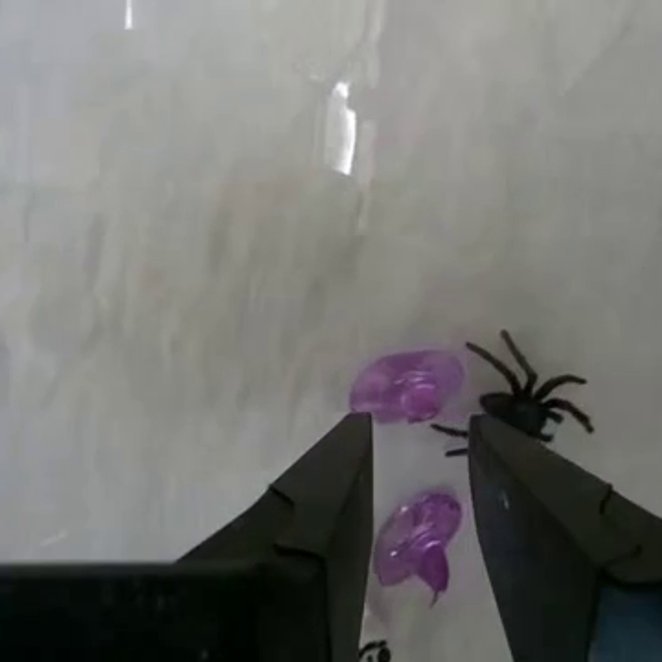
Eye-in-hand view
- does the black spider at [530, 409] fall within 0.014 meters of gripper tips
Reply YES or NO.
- NO
